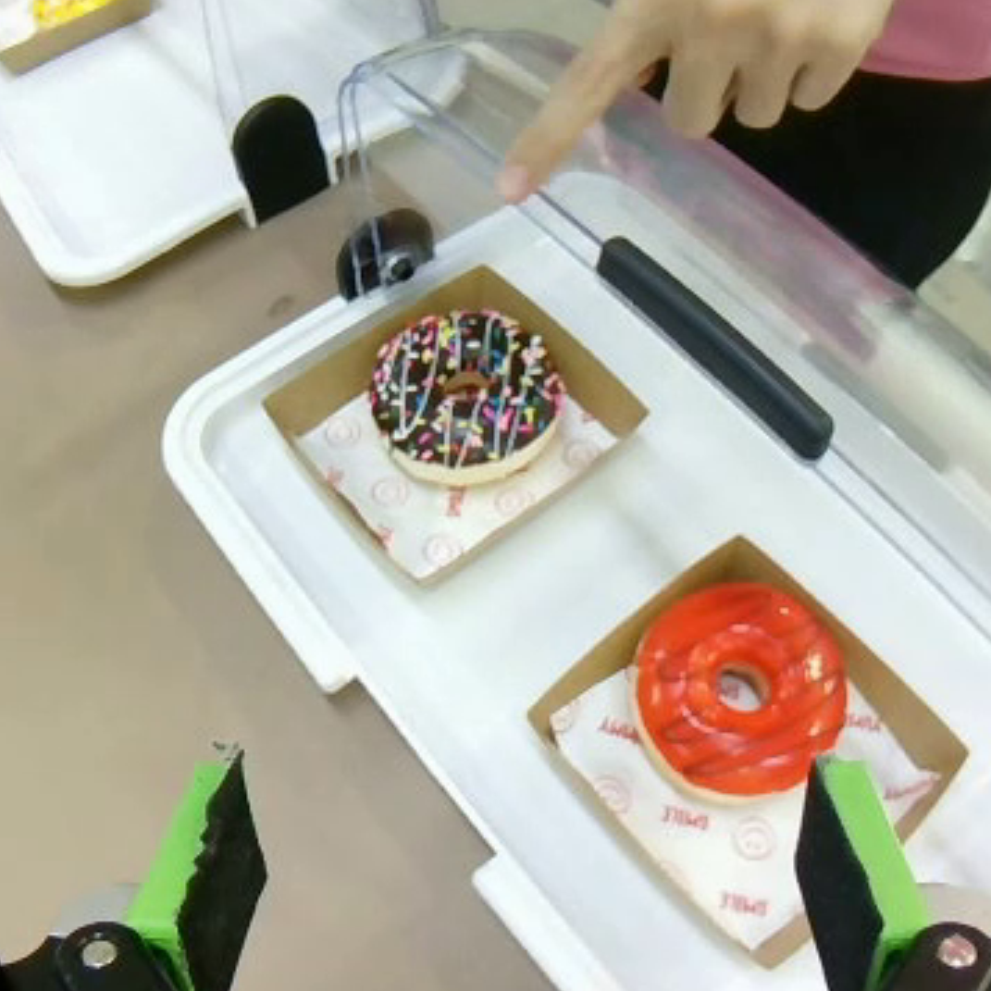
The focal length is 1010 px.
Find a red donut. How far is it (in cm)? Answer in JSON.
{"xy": [731, 753], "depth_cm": 38.9}
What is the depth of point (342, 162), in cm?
60.7
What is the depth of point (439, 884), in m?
0.400
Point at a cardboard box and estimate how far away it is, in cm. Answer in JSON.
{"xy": [928, 739], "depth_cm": 40.0}
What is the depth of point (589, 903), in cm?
38.8
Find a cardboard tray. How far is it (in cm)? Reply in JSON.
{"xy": [303, 401], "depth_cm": 49.4}
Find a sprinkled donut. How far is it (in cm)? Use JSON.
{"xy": [464, 387], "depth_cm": 47.8}
